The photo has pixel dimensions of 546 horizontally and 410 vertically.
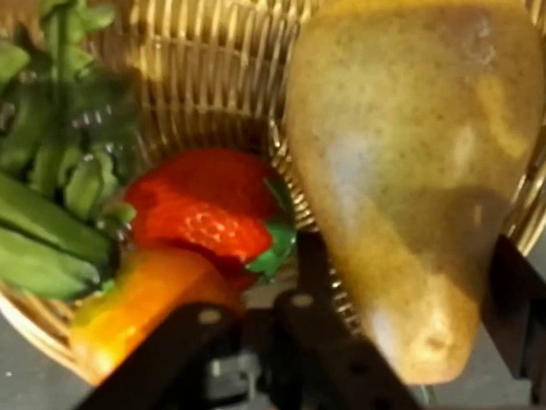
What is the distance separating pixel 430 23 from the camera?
13.0cm

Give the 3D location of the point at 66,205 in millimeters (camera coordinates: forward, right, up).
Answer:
(138, -46, 0)

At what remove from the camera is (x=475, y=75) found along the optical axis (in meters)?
0.13

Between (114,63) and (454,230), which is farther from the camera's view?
(114,63)

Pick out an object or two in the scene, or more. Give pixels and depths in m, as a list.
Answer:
- wicker basket (194, 0): 0.177 m
- yellow-brown pear (421, 102): 0.129 m
- red fruit (207, 202): 0.164 m
- carrot (151, 298): 0.139 m

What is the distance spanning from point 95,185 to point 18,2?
4.5 cm

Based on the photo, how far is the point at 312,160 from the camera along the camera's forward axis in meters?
0.14

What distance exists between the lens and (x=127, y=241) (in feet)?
0.53

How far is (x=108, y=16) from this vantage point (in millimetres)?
146

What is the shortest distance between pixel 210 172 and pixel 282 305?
57 mm

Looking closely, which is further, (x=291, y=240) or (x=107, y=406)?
(x=291, y=240)

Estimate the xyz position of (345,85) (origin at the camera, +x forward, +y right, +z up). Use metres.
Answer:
(0.134, 0.016, 0.026)

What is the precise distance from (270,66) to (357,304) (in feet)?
0.26

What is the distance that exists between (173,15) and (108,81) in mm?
43

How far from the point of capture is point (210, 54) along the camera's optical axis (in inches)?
7.26

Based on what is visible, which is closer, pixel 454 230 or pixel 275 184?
pixel 454 230

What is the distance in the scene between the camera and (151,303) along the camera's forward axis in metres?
0.14

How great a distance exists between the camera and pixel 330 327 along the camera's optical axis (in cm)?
11.6
